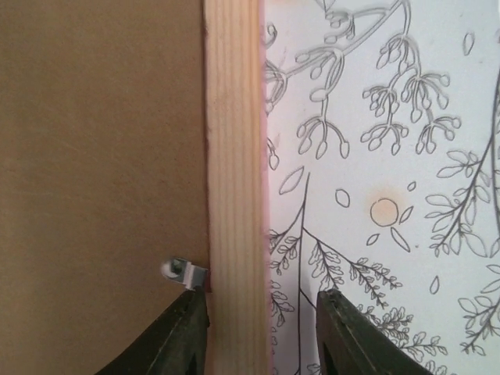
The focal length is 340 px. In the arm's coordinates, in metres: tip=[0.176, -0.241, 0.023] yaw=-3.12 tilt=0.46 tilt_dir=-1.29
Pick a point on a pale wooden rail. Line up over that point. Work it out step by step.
Pale wooden rail: at (240, 351)
Where the gripper would land: (265, 298)
Error right in the picture ~ -0.008 m
Error up in the picture ~ -0.015 m
Picture right, in the arm's axes = (cos(yaw), sin(yaw)) = (cos(-3.12), sin(-3.12)) = (-1.000, -0.022)
Picture up, in the arm's axes = (-sin(yaw), cos(yaw)) = (0.022, -1.000)
Move = error right * picture right + error up * picture up = -0.008 * (-1.000, -0.022) + (-0.015) * (0.022, -1.000) = (0.008, 0.015) m
New position = tip + move = (0.176, -0.241) + (0.008, 0.015) = (0.184, -0.226) m
Length of the move = sqrt(0.008**2 + 0.015**2) = 0.017 m
Lined up before moving (within 0.02 m)? 0.017 < 0.02, so yes
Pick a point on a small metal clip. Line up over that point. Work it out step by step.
Small metal clip: at (180, 271)
Where the gripper would land: (265, 298)
Error right in the picture ~ -0.027 m
Error up in the picture ~ 0.009 m
Picture right, in the arm's axes = (cos(yaw), sin(yaw)) = (cos(-3.12), sin(-3.12)) = (-1.000, -0.022)
Picture up, in the arm's axes = (-sin(yaw), cos(yaw)) = (0.022, -1.000)
Move = error right * picture right + error up * picture up = -0.027 * (-1.000, -0.022) + 0.009 * (0.022, -1.000) = (0.027, -0.008) m
New position = tip + move = (0.176, -0.241) + (0.027, -0.008) = (0.203, -0.249) m
Length of the move = sqrt(0.027**2 + (-0.008)**2) = 0.028 m
Lined up before moving (within 0.02 m)? 0.028 >= 0.02, so no
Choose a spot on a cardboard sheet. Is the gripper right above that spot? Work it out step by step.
Cardboard sheet: at (66, 173)
Where the gripper would land: (265, 298)
Error right in the picture ~ -0.067 m
Error up in the picture ~ 0.040 m
Picture right, in the arm's axes = (cos(yaw), sin(yaw)) = (cos(-3.12), sin(-3.12)) = (-1.000, -0.022)
Picture up, in the arm's axes = (-sin(yaw), cos(yaw)) = (0.022, -1.000)
Move = error right * picture right + error up * picture up = -0.067 * (-1.000, -0.022) + 0.040 * (0.022, -1.000) = (0.068, -0.039) m
New position = tip + move = (0.176, -0.241) + (0.068, -0.039) = (0.244, -0.280) m
Length of the move = sqrt(0.068**2 + (-0.039)**2) = 0.078 m
Lined up (within 0.02 m)? 0.078 >= 0.02, so no
